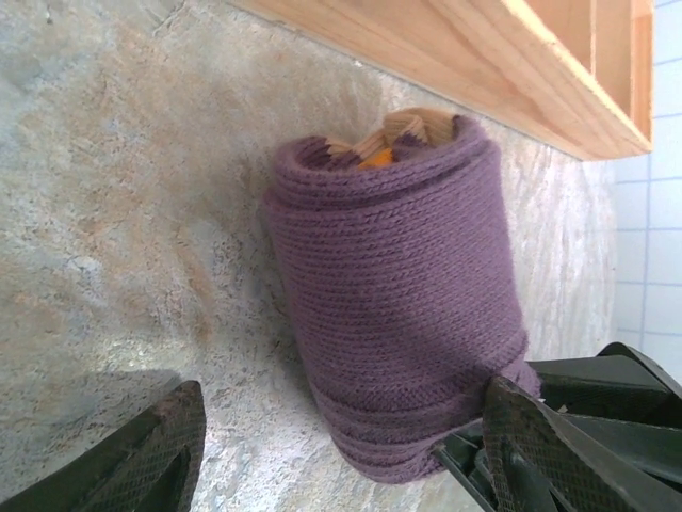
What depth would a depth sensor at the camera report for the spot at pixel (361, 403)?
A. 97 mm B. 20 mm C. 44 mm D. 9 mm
A
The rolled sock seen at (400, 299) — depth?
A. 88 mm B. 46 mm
A
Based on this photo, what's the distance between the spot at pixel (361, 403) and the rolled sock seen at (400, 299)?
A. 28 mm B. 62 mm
A
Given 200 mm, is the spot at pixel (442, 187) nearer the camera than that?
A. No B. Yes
B
